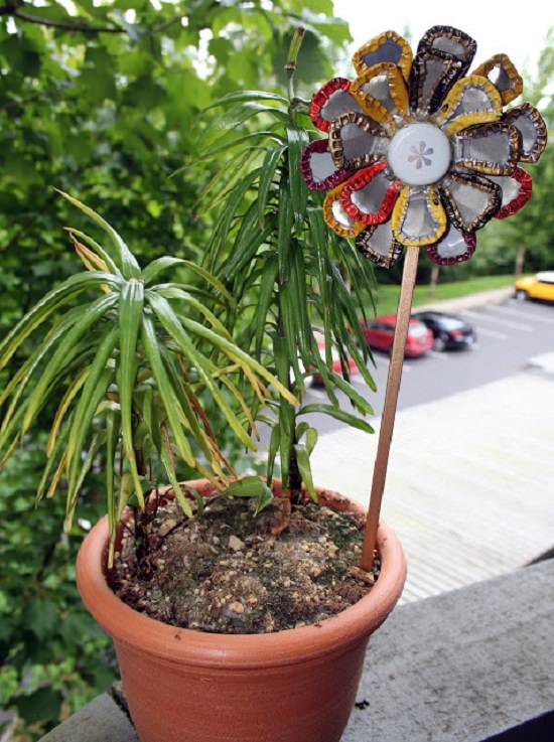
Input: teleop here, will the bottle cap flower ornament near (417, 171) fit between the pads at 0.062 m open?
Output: nope
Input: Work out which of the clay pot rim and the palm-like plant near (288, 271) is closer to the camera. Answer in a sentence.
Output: From the camera's viewpoint, the closer of the clay pot rim and the palm-like plant near (288, 271) is the clay pot rim.
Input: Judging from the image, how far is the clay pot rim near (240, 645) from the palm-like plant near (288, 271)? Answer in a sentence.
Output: distance from the clay pot rim near (240, 645) to the palm-like plant near (288, 271) is roughly 0.208 m
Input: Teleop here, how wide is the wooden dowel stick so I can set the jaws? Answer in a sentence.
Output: To fit around the wooden dowel stick, the fingers should spread 0.006 m.
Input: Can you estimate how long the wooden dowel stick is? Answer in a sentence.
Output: The longest visible dimension of the wooden dowel stick is 0.173 m.
